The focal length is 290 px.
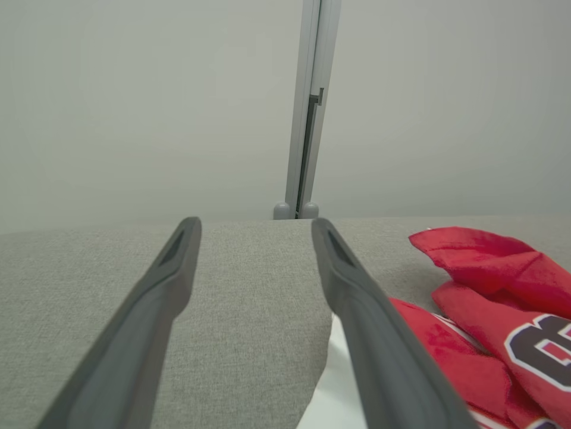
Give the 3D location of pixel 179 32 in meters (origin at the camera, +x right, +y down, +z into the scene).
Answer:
(-0.191, -0.331, 0.499)

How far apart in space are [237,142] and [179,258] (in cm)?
56.8

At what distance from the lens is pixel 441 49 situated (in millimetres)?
579

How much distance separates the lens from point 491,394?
0.557ft

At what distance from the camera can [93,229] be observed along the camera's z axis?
1.208ft

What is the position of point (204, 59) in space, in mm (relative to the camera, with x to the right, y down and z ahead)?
(-152, -294, 528)

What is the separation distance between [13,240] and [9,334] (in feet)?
0.628

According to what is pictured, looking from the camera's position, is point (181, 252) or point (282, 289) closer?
point (181, 252)

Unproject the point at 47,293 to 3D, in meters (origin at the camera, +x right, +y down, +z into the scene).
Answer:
(-0.219, 0.073, 0.251)

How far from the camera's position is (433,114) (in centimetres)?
64.5

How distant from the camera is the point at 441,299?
9.72 inches

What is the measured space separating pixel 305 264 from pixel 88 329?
0.664 ft

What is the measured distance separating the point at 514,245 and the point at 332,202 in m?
0.496

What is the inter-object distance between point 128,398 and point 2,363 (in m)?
0.231

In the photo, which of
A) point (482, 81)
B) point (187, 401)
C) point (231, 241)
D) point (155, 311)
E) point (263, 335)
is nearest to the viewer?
point (155, 311)

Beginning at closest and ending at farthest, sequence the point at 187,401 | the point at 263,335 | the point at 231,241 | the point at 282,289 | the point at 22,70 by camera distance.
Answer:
the point at 187,401
the point at 263,335
the point at 282,289
the point at 231,241
the point at 22,70

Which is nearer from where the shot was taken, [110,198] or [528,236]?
[528,236]

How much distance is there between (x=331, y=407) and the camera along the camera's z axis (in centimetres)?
18.0

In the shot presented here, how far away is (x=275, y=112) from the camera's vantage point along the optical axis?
0.598m

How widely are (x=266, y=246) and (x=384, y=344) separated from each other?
277mm

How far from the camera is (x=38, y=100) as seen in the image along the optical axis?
1.705ft

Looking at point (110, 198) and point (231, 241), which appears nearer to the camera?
point (231, 241)

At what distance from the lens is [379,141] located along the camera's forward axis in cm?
66.2
